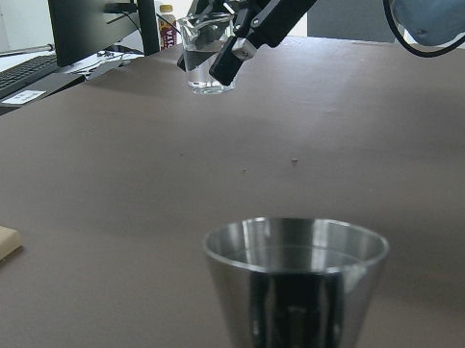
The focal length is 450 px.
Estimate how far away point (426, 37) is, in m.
0.40
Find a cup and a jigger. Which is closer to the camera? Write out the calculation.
Cup: pixel (205, 33), depth ~ 36.5 cm
Jigger: pixel (295, 280), depth ~ 12.1 cm
Comparison: 12.1 < 36.5
Closer to the camera: jigger
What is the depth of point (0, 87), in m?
1.09
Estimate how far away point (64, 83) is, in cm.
100.2
